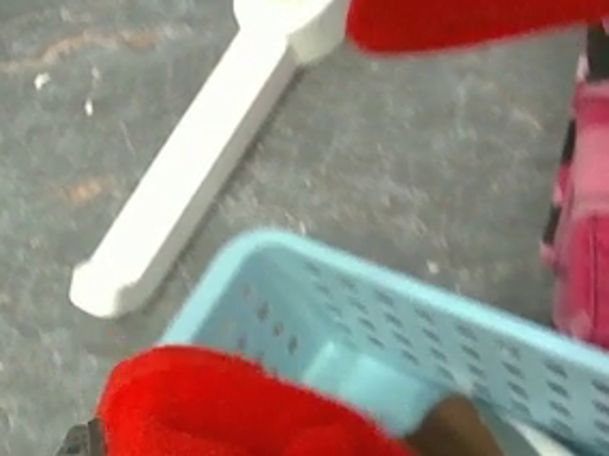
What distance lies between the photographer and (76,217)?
486 mm

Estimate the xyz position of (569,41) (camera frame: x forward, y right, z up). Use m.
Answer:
(0.443, 0.111, 0.079)

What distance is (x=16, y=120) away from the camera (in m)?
0.54

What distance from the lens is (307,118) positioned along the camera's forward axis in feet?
1.54

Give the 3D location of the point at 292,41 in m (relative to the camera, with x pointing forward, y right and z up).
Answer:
(0.470, -0.008, 0.089)

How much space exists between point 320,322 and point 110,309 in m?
0.10

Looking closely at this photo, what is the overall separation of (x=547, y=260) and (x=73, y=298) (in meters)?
0.21

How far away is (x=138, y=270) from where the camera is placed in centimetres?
43.1

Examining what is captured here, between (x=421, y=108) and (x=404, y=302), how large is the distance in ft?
0.51

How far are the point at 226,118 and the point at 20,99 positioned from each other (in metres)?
0.16

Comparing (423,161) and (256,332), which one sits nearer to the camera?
(256,332)

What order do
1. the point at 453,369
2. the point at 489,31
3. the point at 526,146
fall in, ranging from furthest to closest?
the point at 526,146
the point at 453,369
the point at 489,31

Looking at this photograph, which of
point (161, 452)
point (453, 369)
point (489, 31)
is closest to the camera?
point (161, 452)

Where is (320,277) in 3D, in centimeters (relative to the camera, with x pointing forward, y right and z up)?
(34.1, 0.5, -1.8)

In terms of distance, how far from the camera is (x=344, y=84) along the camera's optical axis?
0.47 metres

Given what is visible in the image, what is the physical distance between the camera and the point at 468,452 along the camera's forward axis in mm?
336

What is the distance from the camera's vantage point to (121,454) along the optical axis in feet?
0.39

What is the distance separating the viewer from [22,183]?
0.51 m

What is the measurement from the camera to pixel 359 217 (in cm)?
43.1

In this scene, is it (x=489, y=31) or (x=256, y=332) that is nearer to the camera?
(x=489, y=31)

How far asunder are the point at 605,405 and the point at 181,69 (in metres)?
0.30

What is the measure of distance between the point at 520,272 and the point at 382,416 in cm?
8.0
